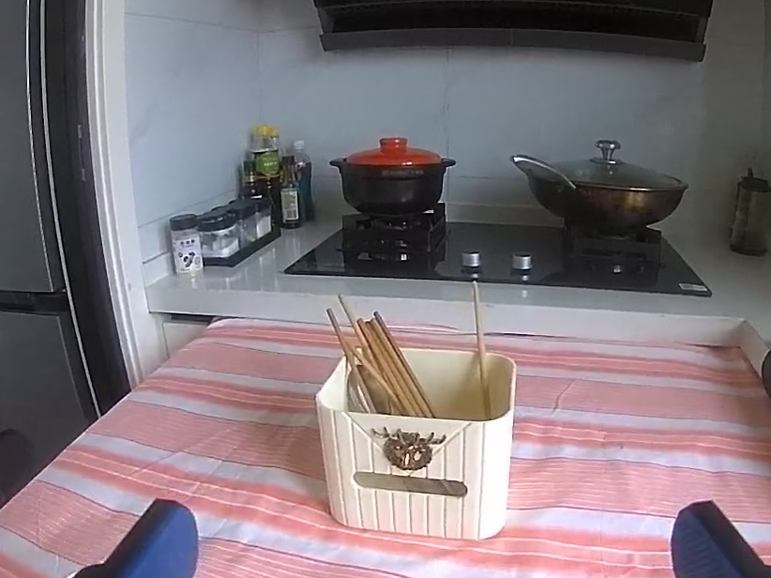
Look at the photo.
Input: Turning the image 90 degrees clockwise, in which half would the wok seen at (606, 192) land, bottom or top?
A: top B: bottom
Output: B
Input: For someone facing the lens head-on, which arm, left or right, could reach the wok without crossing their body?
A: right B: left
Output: B
